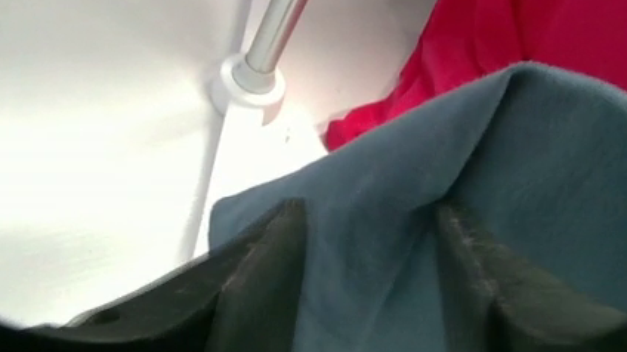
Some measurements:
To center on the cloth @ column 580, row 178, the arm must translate right.
